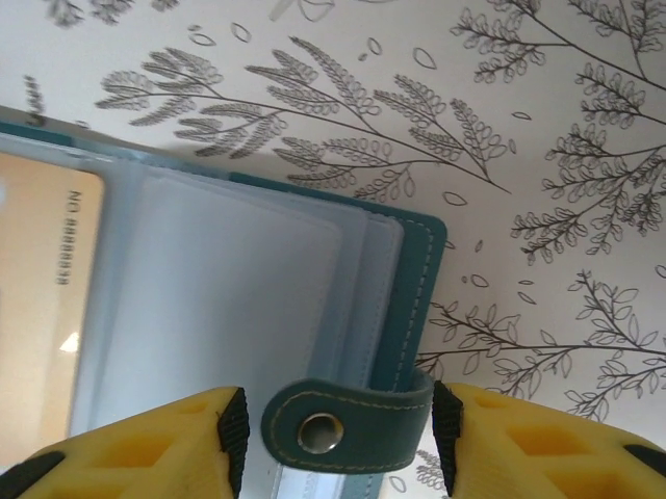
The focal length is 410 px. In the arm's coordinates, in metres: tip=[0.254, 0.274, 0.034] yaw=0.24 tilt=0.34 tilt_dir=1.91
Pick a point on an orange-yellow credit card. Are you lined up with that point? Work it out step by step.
Orange-yellow credit card: pixel (49, 202)
Going straight down, the gripper lands at: (341, 403)
Offset right in the picture ≈ -0.074 m
Offset up in the picture ≈ 0.048 m
Picture right, in the arm's axes = (cos(yaw), sin(yaw)) = (cos(0.24), sin(0.24)) = (0.971, 0.238)
Picture up, in the arm's axes = (-sin(yaw), cos(yaw)) = (-0.238, 0.971)
Move = offset right × picture right + offset up × picture up = -0.074 × (0.971, 0.238) + 0.048 × (-0.238, 0.971) = (-0.083, 0.029) m
New position = tip + move = (0.254, 0.274) + (-0.083, 0.029) = (0.171, 0.303) m
Distance to move = √((-0.083)² + 0.029²) = 0.088 m
Lined up (within 0.02 m)? 0.088 ≥ 0.02, so no
